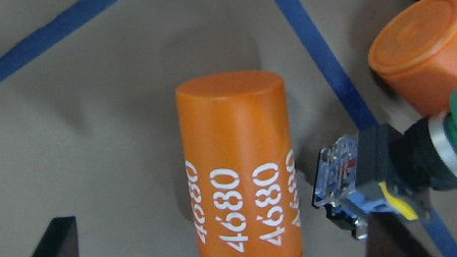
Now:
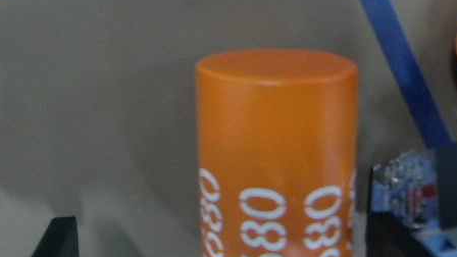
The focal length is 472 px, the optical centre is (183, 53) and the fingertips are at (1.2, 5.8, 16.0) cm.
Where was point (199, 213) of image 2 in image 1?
[188, 192]
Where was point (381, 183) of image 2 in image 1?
[325, 161]
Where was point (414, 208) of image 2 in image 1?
[342, 176]
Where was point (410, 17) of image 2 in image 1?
[335, 39]
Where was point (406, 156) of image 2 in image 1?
[341, 140]
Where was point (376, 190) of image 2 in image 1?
[321, 166]
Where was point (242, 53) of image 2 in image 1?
[211, 78]
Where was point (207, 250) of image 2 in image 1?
[195, 217]
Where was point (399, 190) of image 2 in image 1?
[335, 164]
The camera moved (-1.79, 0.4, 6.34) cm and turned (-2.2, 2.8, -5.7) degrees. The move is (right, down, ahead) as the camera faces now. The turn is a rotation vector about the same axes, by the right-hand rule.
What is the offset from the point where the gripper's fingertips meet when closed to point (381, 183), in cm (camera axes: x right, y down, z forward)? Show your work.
In image 1: (325, 161)
Lens distortion: small
With the camera's turn undone = (325, 161) rotated by (2.2, -2.8, 5.7) degrees = (289, 153)
Disparity in x = 289 − 381 = -92 px
Pixels from centre = 289 − 183 = 106 px
Depth = (focal length × move right − pixels from centre × move ahead) ÷ disparity = (472 × (-1.79) − 106 × 6.34) ÷ (-92) = (-844.88 − 672.04) ÷ (-92) = -1516.92 ÷ (-92) = 16.5 cm
Right of the camera = (x − centre x) × depth ÷ focal length = (381 − 183) × 16.5 ÷ 472 = 6.9 cm
Down from the camera = (y − centre y) × depth ÷ focal length = (183 − 53) × 16.5 ÷ 472 = 4.5 cm
Offset = (right, down, depth) − fingertips = (6.9, 4.5, 16.5) − (1.2, 5.8, 16.0) = (5.7, -1.3, 0.5) cm
If I closed now, would that point be between the fingertips? no
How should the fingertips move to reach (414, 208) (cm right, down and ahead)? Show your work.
In image 1: (342, 176)
Lens distortion: small
With the camera's turn undone = (342, 176) rotated by (2.2, -2.8, 5.7) degrees = (304, 169)
Disparity in x = 304 − 414 = -110 px
Pixels from centre = 304 − 183 = 121 px
Depth = (focal length × move right − pixels from centre × move ahead) ÷ disparity = (472 × (-1.79) − 121 × 6.34) ÷ (-110) = (-844.88 − 767.14) ÷ (-110) = -1612.02 ÷ (-110) = 14.7 cm
Right of the camera = (x − centre x) × depth ÷ focal length = (414 − 183) × 14.7 ÷ 472 = 7.2 cm
Down from the camera = (y − centre y) × depth ÷ focal length = (208 − 53) × 14.7 ÷ 472 = 4.8 cm
Offset = (right, down, depth) − fingertips = (7.2, 4.8, 14.7) − (1.2, 5.8, 16.0) = (6.0, -1.0, -1.3) cm
If I closed now, would that point be between the fingertips? no
